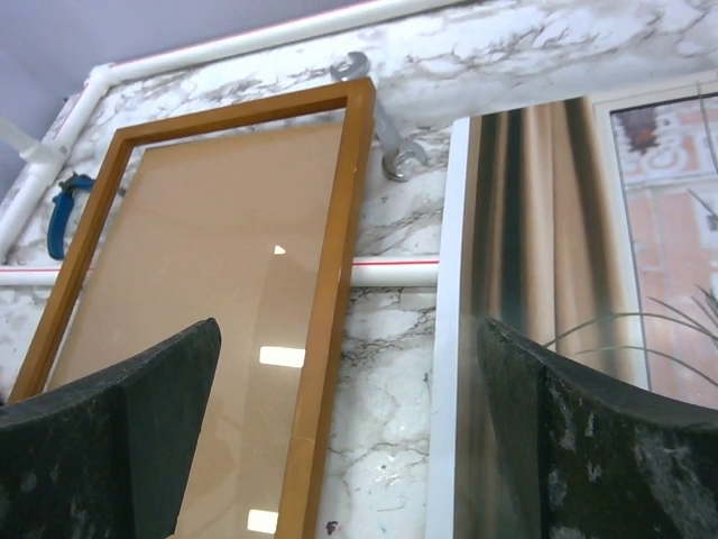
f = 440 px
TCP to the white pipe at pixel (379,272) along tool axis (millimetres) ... 146
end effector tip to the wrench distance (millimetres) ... 322
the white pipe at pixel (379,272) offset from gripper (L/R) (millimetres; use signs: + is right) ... +20
